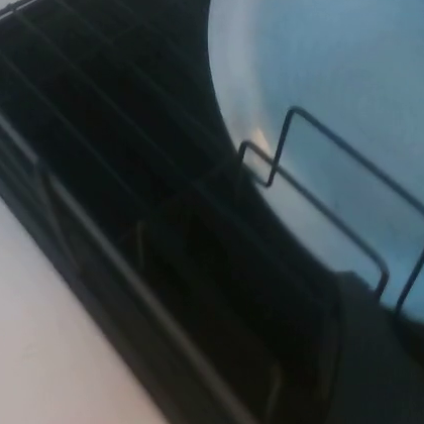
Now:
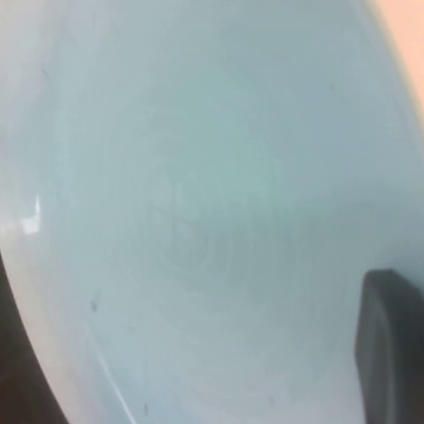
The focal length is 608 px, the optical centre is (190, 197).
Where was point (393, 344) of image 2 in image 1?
on the gripper
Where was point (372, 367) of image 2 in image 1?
on the gripper
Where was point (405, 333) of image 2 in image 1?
on the gripper
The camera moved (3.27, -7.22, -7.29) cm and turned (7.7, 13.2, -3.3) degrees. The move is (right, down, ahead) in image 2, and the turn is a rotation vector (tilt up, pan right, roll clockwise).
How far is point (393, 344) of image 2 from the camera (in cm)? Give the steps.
Match in image 1: it moves with the camera, so can't triangulate
Depth by eye: about 8.6 cm
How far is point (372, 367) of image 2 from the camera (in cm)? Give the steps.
Match in image 1: it moves with the camera, so can't triangulate
Depth by eye: about 10.5 cm
